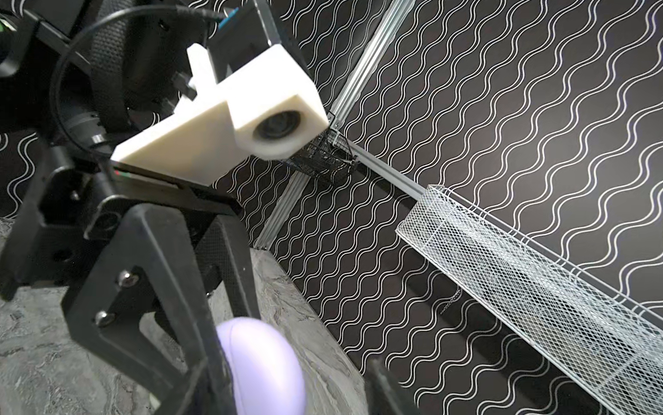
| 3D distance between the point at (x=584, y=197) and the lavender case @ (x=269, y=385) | 66.7 centimetres |
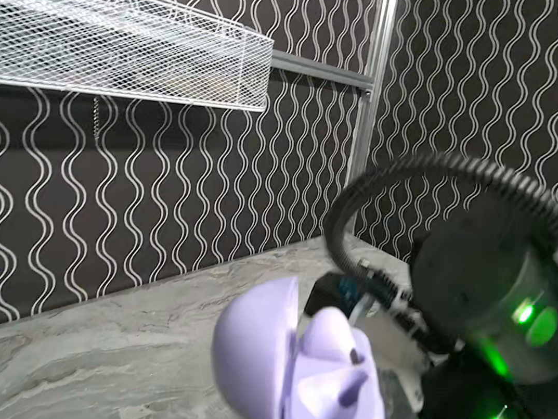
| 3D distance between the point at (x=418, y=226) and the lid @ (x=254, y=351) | 88.0 centimetres |
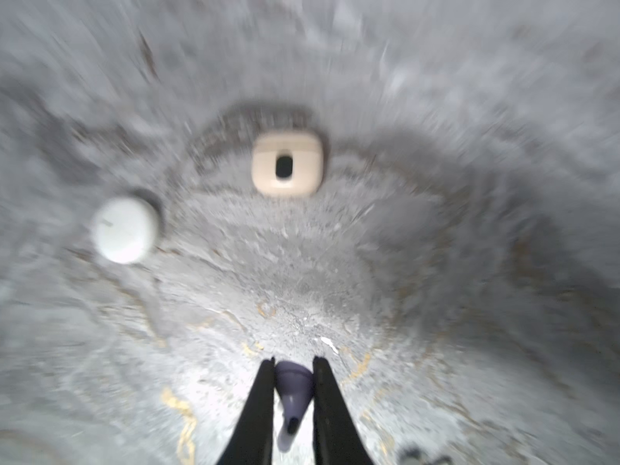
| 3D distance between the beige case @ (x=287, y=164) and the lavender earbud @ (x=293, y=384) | 13.4 centimetres |
